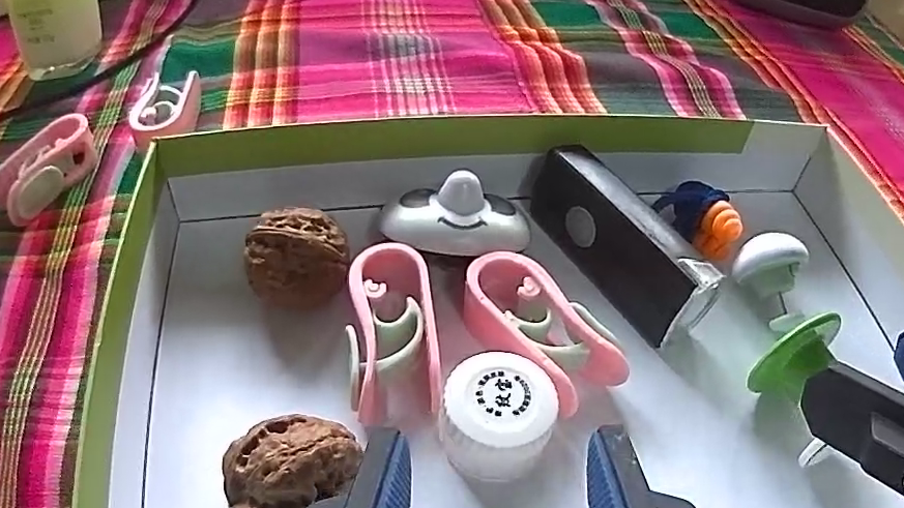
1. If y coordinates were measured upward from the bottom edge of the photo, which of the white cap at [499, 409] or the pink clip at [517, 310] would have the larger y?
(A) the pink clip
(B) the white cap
(A) the pink clip
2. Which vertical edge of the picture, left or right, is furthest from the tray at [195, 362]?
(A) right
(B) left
(A) right
